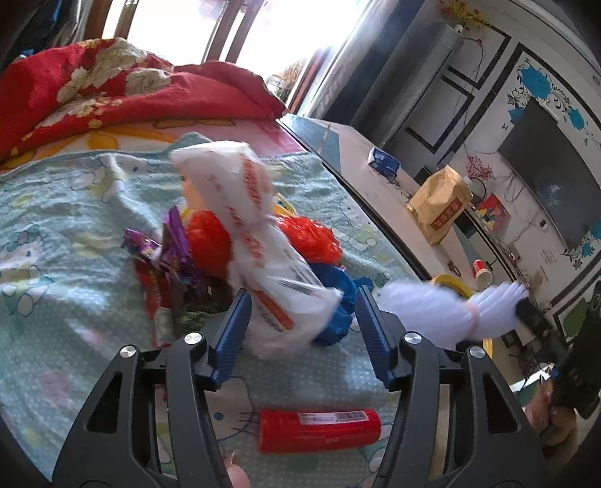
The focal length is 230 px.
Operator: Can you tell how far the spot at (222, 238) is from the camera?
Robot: 15.6 cm
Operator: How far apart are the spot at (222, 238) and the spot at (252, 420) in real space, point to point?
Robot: 13.5 cm
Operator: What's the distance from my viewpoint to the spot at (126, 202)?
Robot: 17.8 cm
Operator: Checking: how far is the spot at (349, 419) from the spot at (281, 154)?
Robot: 39.8 cm
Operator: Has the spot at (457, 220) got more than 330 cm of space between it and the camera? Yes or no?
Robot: No
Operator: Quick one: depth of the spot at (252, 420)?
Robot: 12.6 cm
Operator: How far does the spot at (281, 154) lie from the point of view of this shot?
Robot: 39.6 cm
